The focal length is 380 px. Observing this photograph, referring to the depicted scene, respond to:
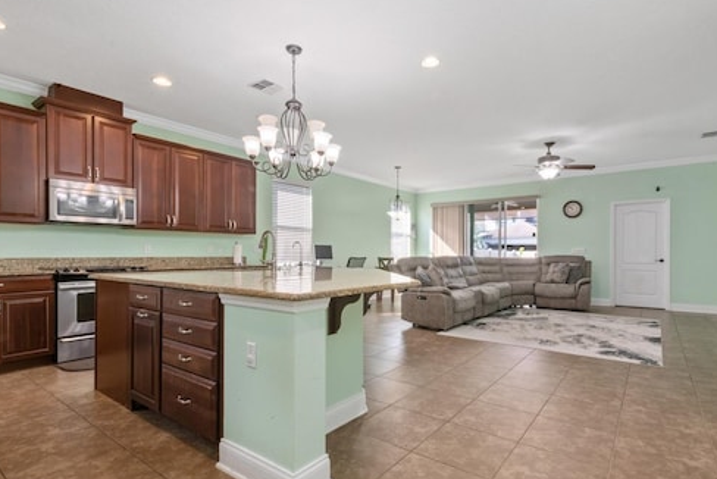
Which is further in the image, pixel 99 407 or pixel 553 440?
pixel 99 407

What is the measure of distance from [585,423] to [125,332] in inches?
121

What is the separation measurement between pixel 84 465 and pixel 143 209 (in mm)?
3089

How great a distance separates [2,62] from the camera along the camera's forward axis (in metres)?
3.52

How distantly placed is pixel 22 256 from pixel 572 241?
27.9 feet

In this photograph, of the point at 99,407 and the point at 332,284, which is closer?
the point at 332,284

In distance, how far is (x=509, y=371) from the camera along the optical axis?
3.31 meters

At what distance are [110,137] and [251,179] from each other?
1783mm

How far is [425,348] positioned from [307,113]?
301cm

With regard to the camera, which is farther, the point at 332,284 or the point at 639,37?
the point at 639,37

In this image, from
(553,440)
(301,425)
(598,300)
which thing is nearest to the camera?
(301,425)

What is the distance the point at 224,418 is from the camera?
6.52ft

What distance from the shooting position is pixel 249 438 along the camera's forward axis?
72.9 inches

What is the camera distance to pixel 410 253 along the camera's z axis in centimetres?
970

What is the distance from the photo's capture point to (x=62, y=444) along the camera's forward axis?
2246 mm

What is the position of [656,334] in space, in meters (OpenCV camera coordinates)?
(3.81, 1.21, 4.55)

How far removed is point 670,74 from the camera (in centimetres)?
330

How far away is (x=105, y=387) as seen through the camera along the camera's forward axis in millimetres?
2961

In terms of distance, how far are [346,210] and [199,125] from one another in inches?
128

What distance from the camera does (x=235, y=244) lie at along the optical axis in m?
5.67

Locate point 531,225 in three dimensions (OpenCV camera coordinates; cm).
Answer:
(392, -31, 828)

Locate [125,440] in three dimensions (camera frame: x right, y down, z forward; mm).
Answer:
(-1333, 1162, 2276)

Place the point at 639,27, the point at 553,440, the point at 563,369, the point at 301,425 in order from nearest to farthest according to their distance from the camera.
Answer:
1. the point at 301,425
2. the point at 553,440
3. the point at 639,27
4. the point at 563,369
